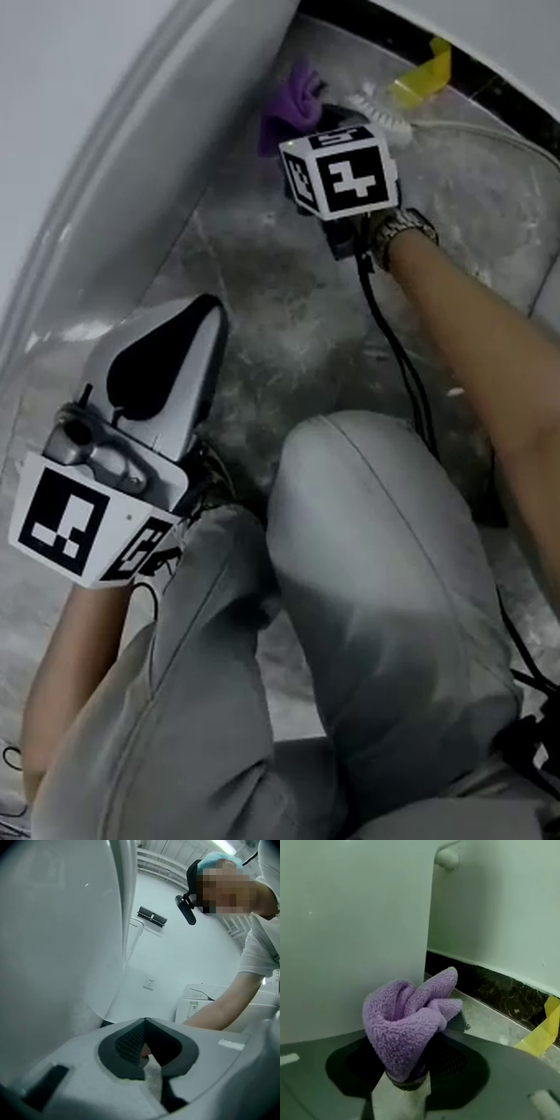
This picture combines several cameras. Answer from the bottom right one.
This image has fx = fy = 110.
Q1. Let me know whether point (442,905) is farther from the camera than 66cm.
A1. no

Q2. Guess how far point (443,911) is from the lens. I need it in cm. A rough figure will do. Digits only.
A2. 32

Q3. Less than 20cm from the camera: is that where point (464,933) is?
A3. no

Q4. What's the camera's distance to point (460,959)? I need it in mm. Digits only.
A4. 318

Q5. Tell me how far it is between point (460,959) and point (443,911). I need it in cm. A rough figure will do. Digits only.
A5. 17

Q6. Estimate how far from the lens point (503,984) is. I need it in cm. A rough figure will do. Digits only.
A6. 23

